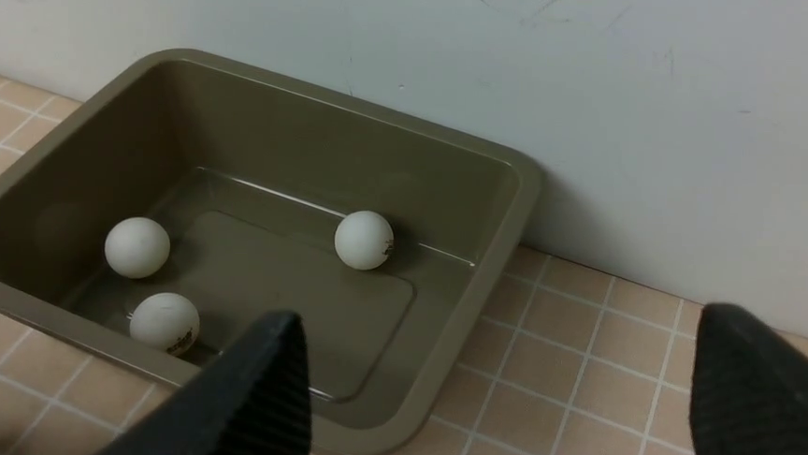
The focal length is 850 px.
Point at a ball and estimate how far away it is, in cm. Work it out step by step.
Position in the image: (364, 240)
Edges: (364, 211), (364, 270)
Apparent size = 270 - 211 = 59 px
Actual size ~ 4.0 cm
Depth = focal length * actual size / apparent size = 850 * 4.0 / 59 = 57.6 cm
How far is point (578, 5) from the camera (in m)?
0.47
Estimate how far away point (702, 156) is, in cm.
50.7
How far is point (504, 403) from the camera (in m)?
0.52
